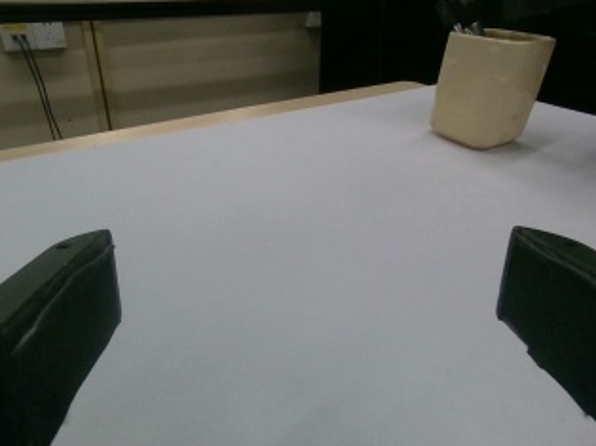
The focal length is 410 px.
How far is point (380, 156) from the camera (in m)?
0.419
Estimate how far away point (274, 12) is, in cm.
126.8
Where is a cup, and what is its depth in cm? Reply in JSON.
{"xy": [494, 63], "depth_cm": 39.1}
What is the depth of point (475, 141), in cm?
43.3
